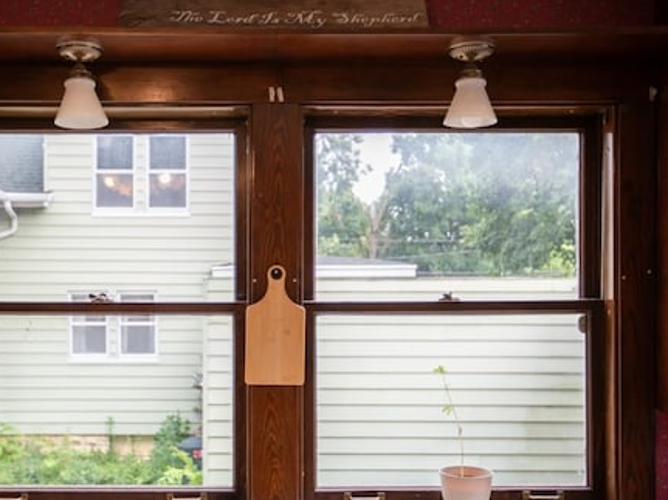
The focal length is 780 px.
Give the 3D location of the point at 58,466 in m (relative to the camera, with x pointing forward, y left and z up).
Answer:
(2.16, 0.79, -0.62)

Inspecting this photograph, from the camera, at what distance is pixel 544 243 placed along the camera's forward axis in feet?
7.44

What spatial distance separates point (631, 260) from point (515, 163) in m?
0.41

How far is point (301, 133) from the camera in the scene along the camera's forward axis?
212 centimetres

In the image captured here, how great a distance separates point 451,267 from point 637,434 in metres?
0.67

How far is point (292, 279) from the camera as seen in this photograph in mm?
2116

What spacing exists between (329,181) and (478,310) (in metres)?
0.55

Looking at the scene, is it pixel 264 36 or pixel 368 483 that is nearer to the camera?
pixel 264 36

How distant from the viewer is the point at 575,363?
2.27 meters

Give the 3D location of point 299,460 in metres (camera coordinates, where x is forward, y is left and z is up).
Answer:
(2.10, 0.09, -0.57)

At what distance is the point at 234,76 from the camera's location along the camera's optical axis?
2.08m

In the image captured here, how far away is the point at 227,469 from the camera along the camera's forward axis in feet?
7.14

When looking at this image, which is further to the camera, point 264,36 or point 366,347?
point 366,347

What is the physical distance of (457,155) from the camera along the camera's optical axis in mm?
2256

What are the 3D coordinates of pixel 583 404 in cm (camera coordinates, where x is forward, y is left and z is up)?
(226, -71, -44)

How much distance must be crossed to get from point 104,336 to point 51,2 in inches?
37.0

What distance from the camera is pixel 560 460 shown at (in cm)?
226

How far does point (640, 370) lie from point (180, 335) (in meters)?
1.27

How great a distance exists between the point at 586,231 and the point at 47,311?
5.05 ft

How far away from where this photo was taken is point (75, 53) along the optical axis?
1903mm
